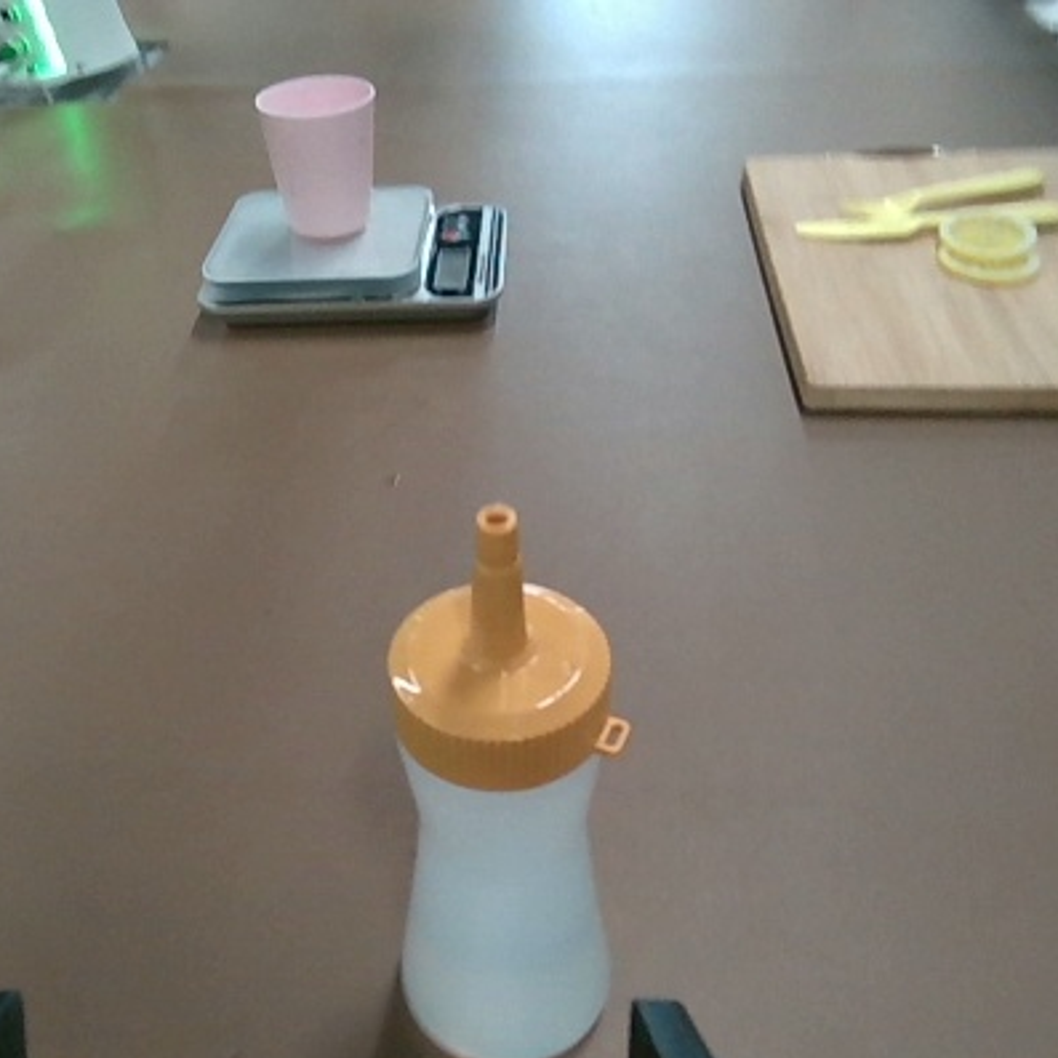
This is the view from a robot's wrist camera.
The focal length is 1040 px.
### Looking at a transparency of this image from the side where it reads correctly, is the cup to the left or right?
left

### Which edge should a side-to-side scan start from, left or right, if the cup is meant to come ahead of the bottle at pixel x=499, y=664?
left

